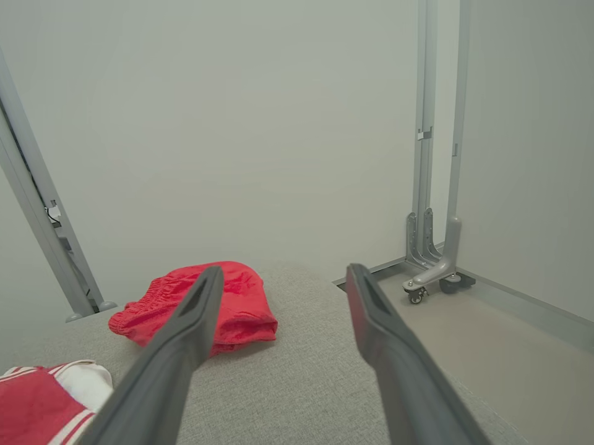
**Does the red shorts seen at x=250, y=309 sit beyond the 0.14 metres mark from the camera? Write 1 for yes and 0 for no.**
1

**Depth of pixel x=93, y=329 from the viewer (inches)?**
About 15.6 inches.

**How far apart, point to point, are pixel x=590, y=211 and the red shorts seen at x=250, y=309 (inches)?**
About 28.4 inches.

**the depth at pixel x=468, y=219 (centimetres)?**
About 88.9 centimetres.

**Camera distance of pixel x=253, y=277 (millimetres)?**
About 384 millimetres.

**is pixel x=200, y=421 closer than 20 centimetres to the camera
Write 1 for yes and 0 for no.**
0

